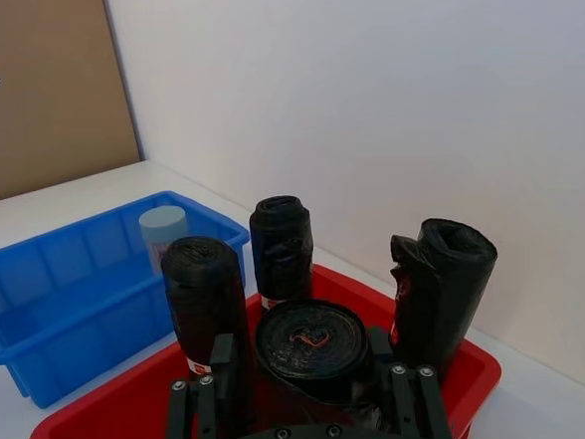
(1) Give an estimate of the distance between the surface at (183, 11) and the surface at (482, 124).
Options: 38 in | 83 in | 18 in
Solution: 18 in
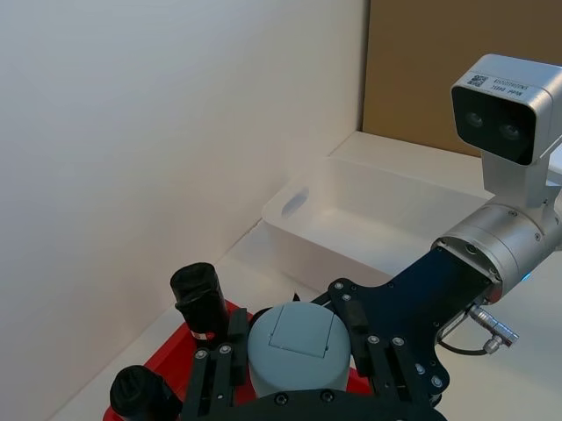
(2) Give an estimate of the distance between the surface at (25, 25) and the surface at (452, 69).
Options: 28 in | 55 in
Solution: 28 in
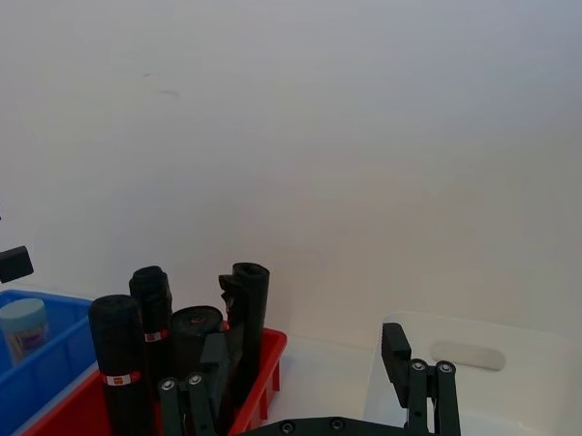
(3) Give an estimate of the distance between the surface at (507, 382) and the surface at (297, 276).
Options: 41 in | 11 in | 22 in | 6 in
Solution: 11 in
